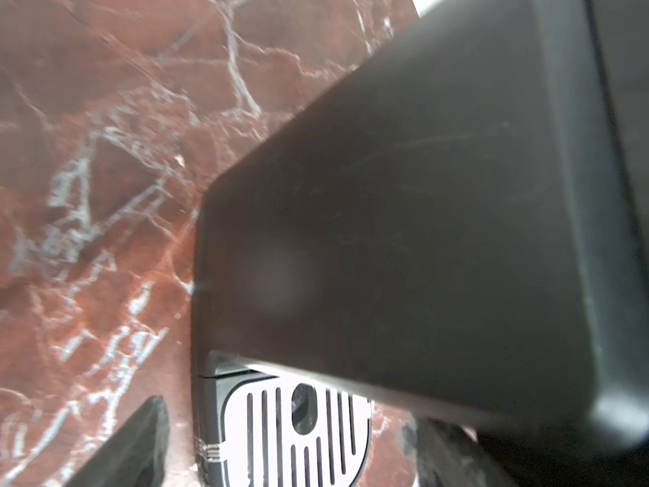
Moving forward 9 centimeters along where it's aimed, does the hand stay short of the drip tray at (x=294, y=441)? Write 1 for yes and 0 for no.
0
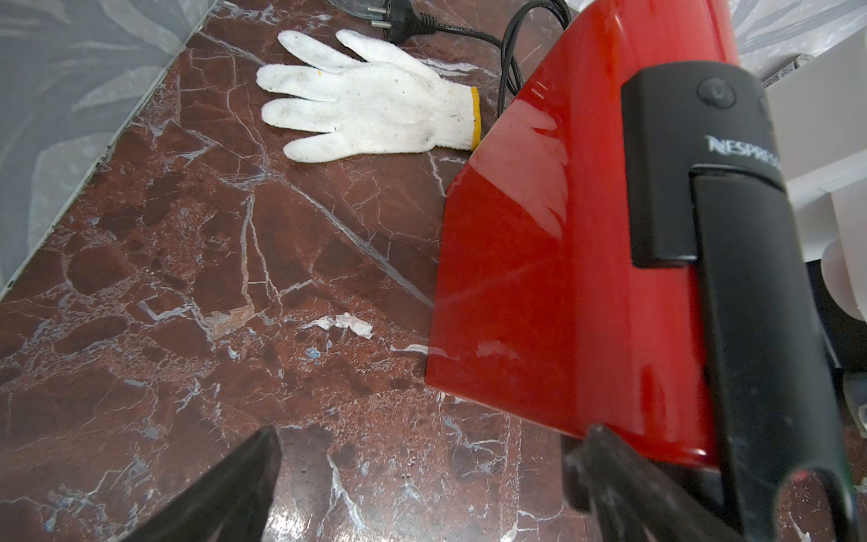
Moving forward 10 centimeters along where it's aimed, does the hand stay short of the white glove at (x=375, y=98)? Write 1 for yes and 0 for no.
1
